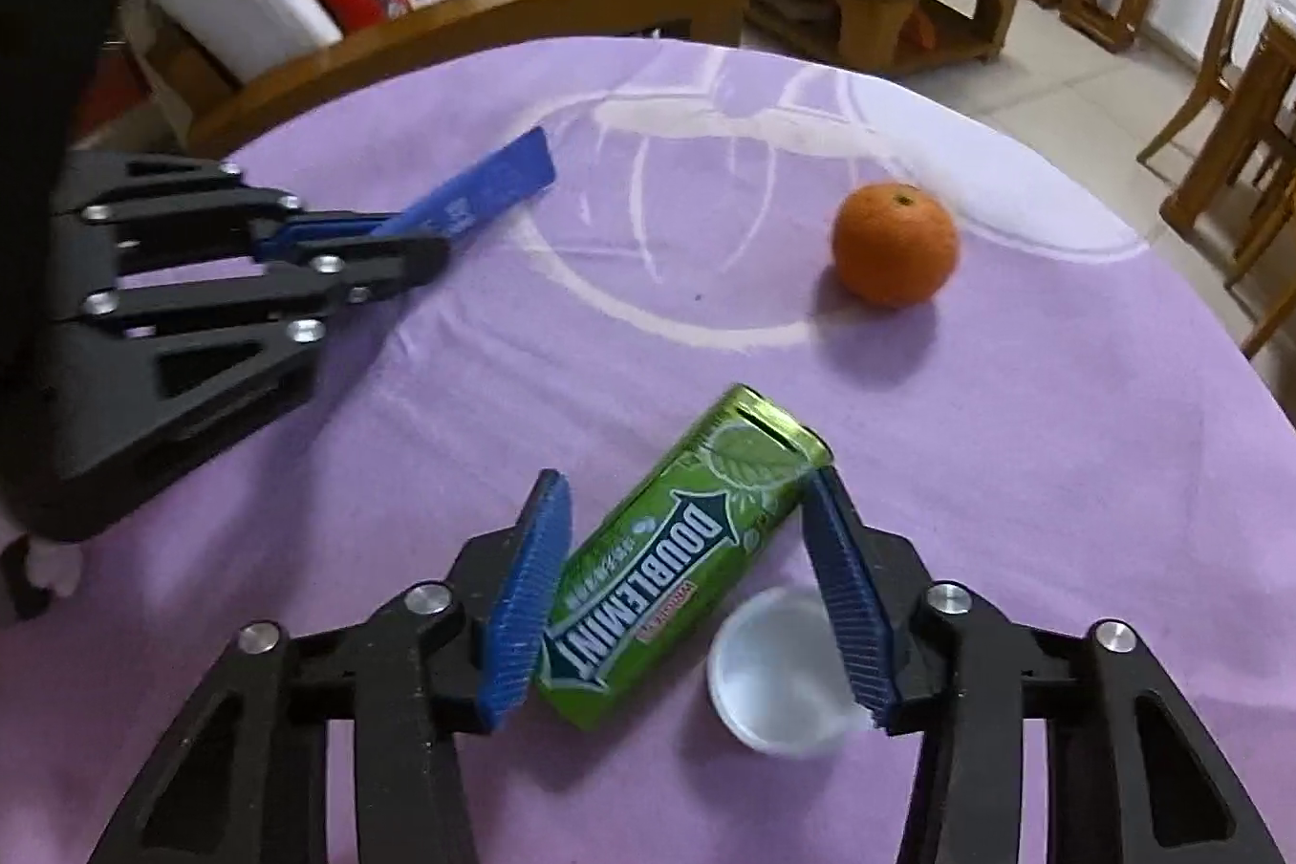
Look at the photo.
<question>Towing the blue strip at <494, 183> and the green Doublemint can at <676, 549> away from the lens together, is the blue strip at <494, 183> the trailing one?</question>
<answer>no</answer>
<question>Someone behind the camera has a finger on the green Doublemint can at <676, 549>. Should I tell them to slide it left or right to reach the orange at <896, 246>?</question>
<answer>right</answer>
<question>If columns are counted from the image's left edge, is the green Doublemint can at <676, 549>'s column number minus the orange at <896, 246>'s negative or positive?</question>
<answer>negative</answer>
<question>First claim: the green Doublemint can at <676, 549> is nearer the camera than the blue strip at <494, 183>. Second claim: the blue strip at <494, 183> is nearer the camera than the green Doublemint can at <676, 549>. Which is false, the second claim or the first claim?</question>
<answer>the second claim</answer>
<question>Once the image is turned upside down by a half-turn rotation, is the small white cup at <771, 673> on the right or left of the blue strip at <494, 183>?</question>
<answer>left</answer>
